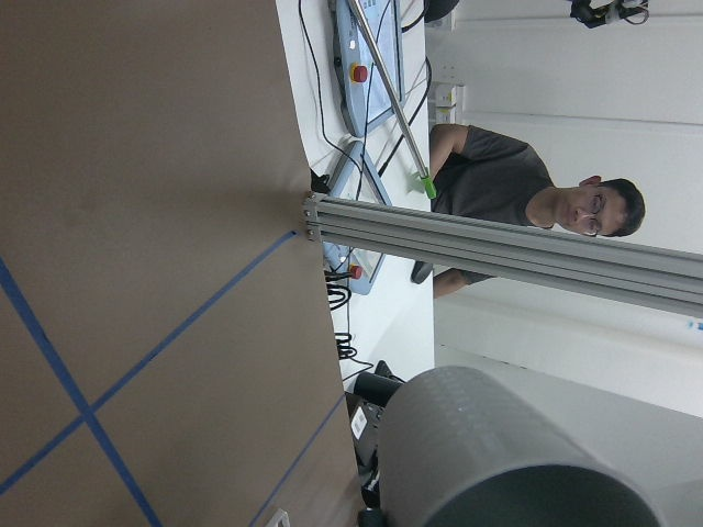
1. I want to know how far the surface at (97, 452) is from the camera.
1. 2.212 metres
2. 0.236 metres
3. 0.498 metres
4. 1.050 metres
3. 0.498 metres
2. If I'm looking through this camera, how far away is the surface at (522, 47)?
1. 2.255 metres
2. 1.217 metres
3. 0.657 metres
1. 2.255 metres
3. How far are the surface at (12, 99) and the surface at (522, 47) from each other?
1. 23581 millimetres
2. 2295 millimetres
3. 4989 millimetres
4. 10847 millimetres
2. 2295 millimetres
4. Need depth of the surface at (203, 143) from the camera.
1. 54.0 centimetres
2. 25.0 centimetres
1. 54.0 centimetres
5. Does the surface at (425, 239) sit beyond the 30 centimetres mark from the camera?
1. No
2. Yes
2. Yes
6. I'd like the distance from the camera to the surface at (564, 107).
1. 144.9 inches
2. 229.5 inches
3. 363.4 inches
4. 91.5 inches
4. 91.5 inches
